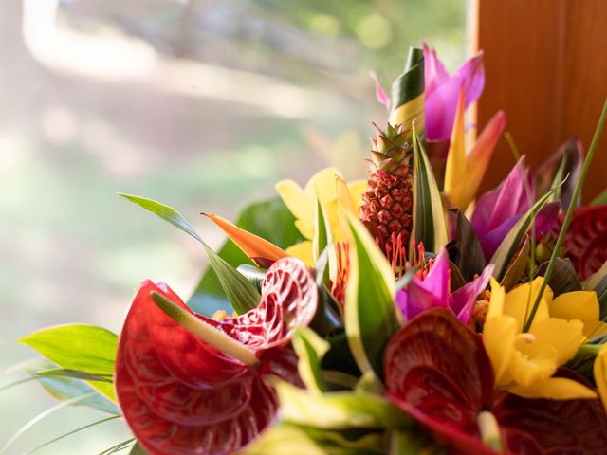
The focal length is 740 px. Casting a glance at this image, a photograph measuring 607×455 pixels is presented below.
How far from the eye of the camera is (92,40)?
887 mm

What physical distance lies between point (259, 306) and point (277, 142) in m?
0.59

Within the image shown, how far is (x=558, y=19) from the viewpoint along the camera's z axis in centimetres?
81

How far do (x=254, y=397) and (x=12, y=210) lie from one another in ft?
1.91

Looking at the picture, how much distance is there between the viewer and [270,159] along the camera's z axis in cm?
103

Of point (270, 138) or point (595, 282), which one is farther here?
point (270, 138)

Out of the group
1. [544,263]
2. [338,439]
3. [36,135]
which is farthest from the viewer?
[36,135]

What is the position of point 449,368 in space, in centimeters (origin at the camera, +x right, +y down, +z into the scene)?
(8, 8, 41)

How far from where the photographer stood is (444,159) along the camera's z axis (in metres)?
0.64

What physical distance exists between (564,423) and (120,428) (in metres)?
0.71

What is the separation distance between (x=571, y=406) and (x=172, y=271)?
68 cm

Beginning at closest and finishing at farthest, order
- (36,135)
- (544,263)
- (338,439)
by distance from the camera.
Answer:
(338,439) < (544,263) < (36,135)

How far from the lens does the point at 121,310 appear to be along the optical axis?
1.00 meters

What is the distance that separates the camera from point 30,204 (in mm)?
903

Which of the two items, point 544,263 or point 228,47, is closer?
point 544,263

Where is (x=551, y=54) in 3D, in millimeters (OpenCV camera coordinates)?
(278, -194, 825)

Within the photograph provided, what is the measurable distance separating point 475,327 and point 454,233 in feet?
0.33

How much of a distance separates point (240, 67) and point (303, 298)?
0.61m

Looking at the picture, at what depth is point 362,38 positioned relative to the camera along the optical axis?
101cm

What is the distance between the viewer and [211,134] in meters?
0.99

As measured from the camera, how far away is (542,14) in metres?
0.81

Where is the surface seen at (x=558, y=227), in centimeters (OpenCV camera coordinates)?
(21, 0, 62)

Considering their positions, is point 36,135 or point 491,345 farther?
point 36,135
